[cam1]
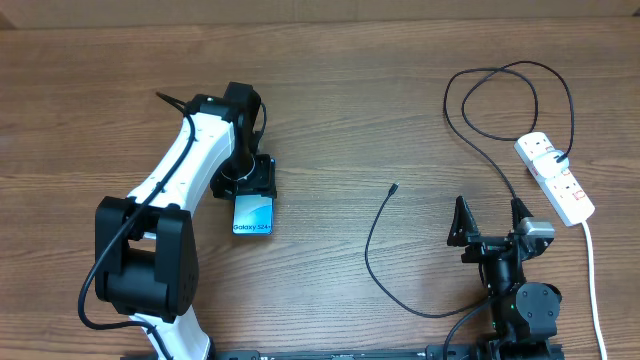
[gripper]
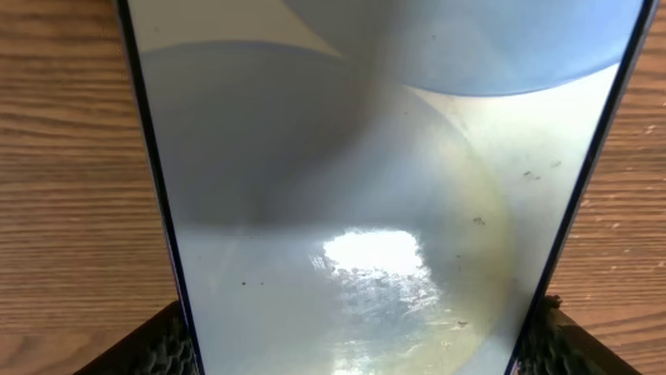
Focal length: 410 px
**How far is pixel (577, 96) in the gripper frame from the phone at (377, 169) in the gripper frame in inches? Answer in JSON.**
{"value_in": 1.4}

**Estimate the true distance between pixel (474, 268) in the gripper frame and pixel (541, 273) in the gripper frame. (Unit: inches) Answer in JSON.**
{"value_in": 0.6}

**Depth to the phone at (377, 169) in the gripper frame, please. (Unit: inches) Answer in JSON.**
{"value_in": 2.8}

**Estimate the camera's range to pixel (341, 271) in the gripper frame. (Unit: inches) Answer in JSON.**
{"value_in": 3.2}

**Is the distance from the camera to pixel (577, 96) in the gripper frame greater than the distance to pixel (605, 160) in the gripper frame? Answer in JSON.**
{"value": false}

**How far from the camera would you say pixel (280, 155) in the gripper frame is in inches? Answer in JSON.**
{"value_in": 2.8}

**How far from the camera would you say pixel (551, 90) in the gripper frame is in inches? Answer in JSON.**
{"value_in": 2.5}

